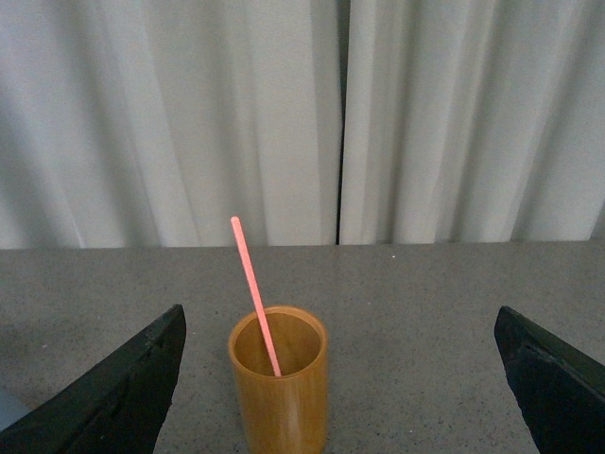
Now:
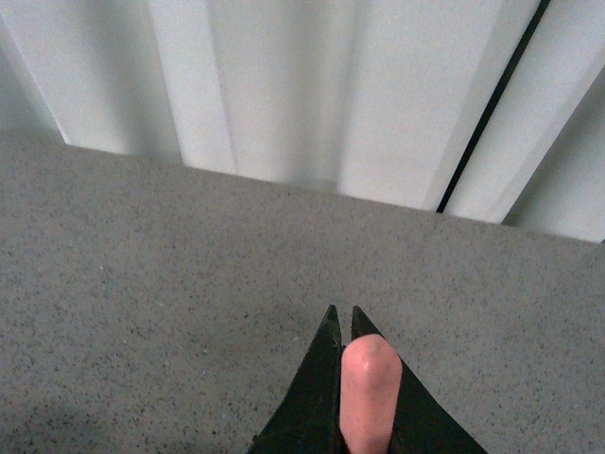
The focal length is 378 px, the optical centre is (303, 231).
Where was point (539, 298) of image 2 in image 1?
[394, 274]
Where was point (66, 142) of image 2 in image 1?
[81, 247]
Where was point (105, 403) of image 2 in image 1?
hidden
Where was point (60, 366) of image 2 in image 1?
[107, 355]
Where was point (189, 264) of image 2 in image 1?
[178, 295]
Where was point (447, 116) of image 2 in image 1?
[314, 183]
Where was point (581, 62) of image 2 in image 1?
[366, 146]
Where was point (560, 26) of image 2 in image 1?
[350, 132]
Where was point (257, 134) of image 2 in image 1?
[211, 216]
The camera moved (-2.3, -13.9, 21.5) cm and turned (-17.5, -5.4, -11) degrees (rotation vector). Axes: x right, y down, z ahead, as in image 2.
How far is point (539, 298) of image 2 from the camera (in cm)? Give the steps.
Same point in image 1: (394, 274)
Lens distortion: small
Without the rotation = (394, 274) rotated by (17.5, 5.4, 11) degrees = (434, 179)
Disparity in y = 179 - 298 = -119 px
Pixels from centre = 179 - 231 = -52 px
Depth = (focal length * move down - pixels from centre * move ahead) / disparity = (378 * (-13.9) - (-52) * 21.5) / (-119) = (-5254.2 - (-1118)) / (-119) = -4136.2 / (-119) = 34.8 cm
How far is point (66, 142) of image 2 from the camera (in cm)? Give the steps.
Same point in image 1: (81, 247)
Lens distortion: small
Without the rotation = (81, 247) rotated by (17.5, 5.4, 11) degrees = (129, 92)
Disparity in x = 129 - 66 = 63 px
Pixels from centre = 129 - 303 = -174 px
Depth = (focal length * move right - pixels from centre * move ahead) / disparity = (378 * (-2.3) - (-174) * 21.5) / 63 = (-869.4 - (-3741)) / 63 = 2871.6 / 63 = 45.6 cm
